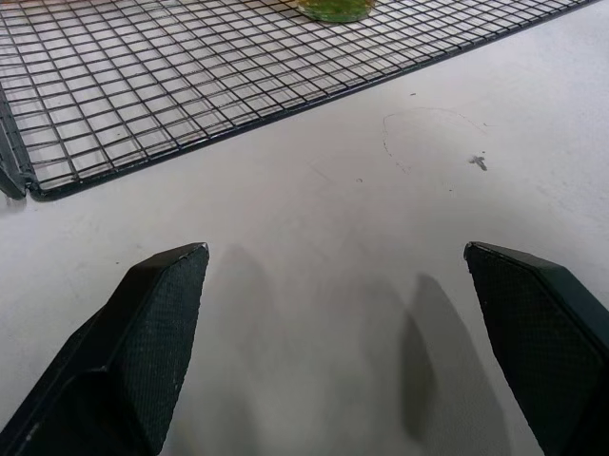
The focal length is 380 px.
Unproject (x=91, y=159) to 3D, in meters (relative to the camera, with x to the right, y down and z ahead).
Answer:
(-0.081, -0.026, 0.142)

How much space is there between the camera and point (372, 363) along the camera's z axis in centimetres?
9.6

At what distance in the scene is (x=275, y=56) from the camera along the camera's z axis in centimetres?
20.1

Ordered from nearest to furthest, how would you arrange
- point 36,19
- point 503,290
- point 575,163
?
point 503,290 < point 575,163 < point 36,19

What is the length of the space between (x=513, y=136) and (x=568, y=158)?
2.3 centimetres

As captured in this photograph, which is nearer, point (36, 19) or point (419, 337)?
point (419, 337)

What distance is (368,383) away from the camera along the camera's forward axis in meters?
0.093

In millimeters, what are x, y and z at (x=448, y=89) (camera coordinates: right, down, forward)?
(72, -69, 187)

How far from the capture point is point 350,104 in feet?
0.573

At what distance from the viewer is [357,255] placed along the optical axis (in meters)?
0.119

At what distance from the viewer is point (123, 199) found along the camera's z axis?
0.424 ft

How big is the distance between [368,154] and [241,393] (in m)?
0.102

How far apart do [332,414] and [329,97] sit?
139 mm

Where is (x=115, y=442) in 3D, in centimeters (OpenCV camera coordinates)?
(-3.1, 3.6, 6.2)

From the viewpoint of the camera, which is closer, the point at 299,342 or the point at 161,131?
the point at 299,342

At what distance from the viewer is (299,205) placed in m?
0.132

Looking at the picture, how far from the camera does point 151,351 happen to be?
0.222ft

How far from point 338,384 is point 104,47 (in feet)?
0.678

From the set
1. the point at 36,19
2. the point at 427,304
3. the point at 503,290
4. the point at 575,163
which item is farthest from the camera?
the point at 36,19

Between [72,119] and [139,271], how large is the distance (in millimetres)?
116

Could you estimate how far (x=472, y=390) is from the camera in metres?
0.091

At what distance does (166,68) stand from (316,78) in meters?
0.076

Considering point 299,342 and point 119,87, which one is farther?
point 119,87
